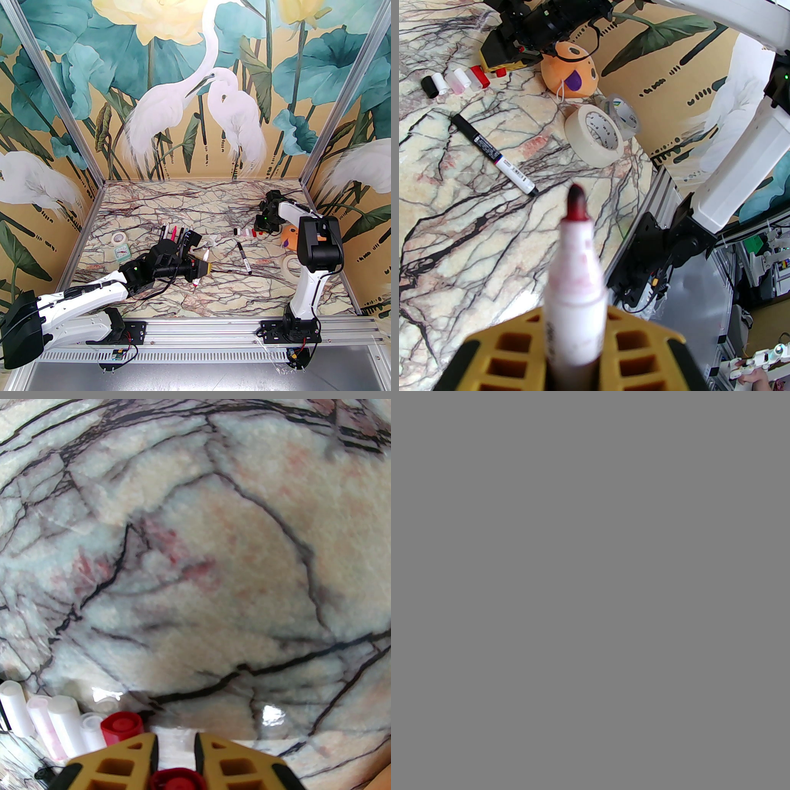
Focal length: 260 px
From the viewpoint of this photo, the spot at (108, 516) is 85 mm away.
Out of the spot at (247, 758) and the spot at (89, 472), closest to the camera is the spot at (247, 758).
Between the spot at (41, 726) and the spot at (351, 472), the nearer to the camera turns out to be the spot at (351, 472).
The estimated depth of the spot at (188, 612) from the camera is 88 mm.
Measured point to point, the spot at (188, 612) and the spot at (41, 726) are 96 mm apart.
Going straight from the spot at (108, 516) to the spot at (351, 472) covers 90 mm.
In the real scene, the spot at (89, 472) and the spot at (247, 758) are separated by 111 mm, point to point.
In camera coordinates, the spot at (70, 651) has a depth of 98 mm.
